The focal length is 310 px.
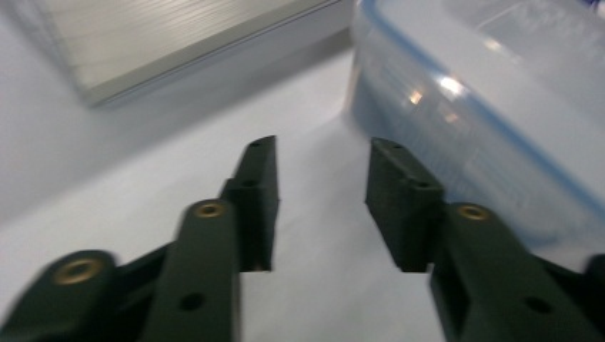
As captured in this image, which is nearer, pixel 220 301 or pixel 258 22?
pixel 220 301

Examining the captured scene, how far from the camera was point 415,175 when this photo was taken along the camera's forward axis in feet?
0.269

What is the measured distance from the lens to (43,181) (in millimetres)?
149

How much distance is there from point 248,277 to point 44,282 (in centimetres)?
8.5

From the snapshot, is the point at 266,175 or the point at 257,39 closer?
the point at 266,175

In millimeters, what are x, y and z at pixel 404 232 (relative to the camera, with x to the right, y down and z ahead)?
(27, 16, 81)

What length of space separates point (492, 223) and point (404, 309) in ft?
0.245

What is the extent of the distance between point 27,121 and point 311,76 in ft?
0.513

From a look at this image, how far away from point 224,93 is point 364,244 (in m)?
0.113

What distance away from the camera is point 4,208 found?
0.143 meters

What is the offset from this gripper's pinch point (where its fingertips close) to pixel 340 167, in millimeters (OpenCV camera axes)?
(9, -4, 47)

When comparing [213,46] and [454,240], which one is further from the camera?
[213,46]

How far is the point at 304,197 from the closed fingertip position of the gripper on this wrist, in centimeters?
4.1

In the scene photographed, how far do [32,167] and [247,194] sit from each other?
0.140 metres

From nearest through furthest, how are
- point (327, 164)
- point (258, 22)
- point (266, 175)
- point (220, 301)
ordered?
point (220, 301) < point (266, 175) < point (327, 164) < point (258, 22)

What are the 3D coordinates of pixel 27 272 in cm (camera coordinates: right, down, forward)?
(-11.7, 4.3, 13.1)

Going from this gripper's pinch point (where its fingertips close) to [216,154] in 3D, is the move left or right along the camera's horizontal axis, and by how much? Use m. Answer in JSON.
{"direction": "left", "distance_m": 0.054}

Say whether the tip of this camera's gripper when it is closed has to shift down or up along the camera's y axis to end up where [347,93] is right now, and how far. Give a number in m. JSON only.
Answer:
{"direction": "up", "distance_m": 0.046}

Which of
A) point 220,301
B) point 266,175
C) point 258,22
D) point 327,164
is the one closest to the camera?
point 220,301

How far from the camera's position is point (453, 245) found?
6.8 cm

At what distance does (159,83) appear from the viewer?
177mm

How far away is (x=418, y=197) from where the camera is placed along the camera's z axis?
3.04 inches

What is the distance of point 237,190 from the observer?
0.080 metres

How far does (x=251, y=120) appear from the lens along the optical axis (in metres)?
0.170

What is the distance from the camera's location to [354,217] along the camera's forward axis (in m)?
0.147

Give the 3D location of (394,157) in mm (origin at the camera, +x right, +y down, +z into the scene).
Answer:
(27, -4, 93)
